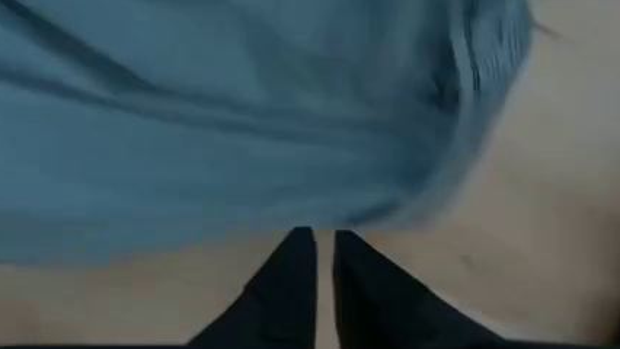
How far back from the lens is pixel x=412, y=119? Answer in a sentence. From the viewpoint of this photo, pixel x=412, y=119 is 28.3 cm away.
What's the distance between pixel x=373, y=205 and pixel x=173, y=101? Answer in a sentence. The actual distance between pixel x=373, y=205 and pixel x=173, y=101 is close to 13.1 cm.
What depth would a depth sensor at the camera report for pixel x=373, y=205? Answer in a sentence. As far as I can tell, pixel x=373, y=205 is 28.2 cm from the camera.
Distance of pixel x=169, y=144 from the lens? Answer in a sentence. The distance from the camera to pixel x=169, y=144 is 26.7 cm.
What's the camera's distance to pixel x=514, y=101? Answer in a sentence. From where the picture was taken, pixel x=514, y=101 is about 29.2 cm away.
